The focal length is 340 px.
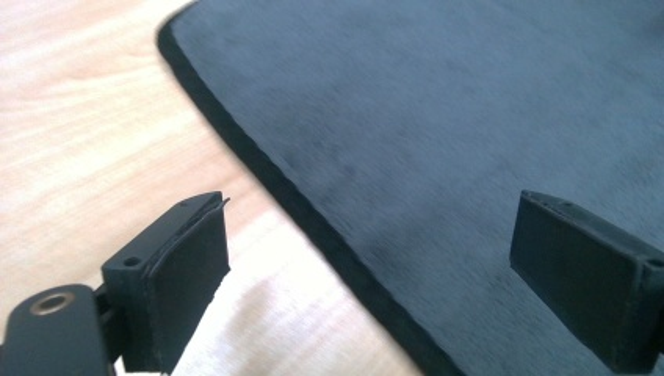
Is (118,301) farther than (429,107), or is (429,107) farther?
(429,107)

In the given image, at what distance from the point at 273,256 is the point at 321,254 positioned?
19mm

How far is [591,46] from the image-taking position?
213 millimetres

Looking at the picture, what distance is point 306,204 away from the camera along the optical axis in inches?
5.67

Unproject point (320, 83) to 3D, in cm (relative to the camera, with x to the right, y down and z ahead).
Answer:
(-0.7, -5.6, 18.1)

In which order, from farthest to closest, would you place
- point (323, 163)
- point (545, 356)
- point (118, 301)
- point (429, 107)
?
1. point (429, 107)
2. point (323, 163)
3. point (545, 356)
4. point (118, 301)

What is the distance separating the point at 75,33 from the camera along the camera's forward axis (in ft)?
0.620

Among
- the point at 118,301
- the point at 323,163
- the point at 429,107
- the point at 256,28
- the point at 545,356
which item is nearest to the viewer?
the point at 118,301

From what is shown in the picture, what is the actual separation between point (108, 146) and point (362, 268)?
0.126 metres

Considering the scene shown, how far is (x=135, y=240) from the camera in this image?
0.232ft

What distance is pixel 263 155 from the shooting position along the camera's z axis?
15.5 cm

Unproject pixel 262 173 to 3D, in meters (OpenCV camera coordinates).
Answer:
(-0.031, -0.007, 0.151)

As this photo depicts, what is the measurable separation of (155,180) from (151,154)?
1.5 centimetres

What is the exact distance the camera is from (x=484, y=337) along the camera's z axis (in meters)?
0.123

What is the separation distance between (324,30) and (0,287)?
192 mm

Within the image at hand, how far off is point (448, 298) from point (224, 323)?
8.3 cm

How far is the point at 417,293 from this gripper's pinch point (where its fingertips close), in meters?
0.043

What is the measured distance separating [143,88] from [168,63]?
21mm

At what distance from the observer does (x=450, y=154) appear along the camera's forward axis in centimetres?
16.3

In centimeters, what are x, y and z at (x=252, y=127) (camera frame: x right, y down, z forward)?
(-3.8, -2.9, 16.3)

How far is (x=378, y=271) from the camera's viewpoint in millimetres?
132

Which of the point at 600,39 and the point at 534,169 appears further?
the point at 600,39

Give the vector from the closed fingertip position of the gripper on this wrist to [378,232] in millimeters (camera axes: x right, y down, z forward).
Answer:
(9, 11, 27)

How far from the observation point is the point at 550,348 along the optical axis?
0.122 meters

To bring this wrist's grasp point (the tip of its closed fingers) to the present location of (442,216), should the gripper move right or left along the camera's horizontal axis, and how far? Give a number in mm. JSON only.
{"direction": "right", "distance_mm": 38}

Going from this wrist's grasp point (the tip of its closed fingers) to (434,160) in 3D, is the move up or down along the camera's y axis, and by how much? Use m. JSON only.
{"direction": "up", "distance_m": 0.020}
